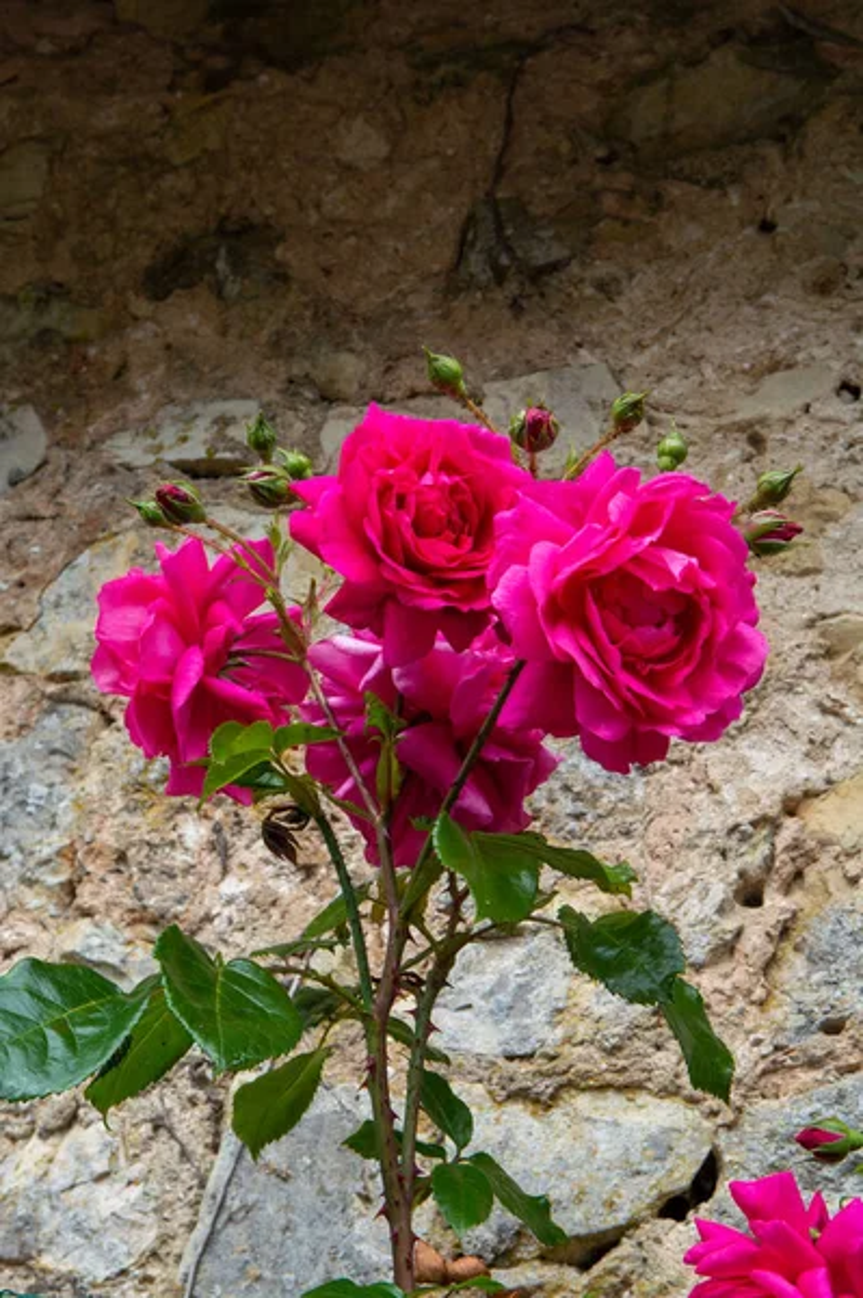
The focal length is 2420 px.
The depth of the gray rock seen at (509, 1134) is 105.8 centimetres.
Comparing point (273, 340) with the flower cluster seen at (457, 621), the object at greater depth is point (273, 340).
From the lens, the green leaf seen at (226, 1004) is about 75.2 centimetres away.
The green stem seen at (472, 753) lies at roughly 79.3 centimetres from the camera.
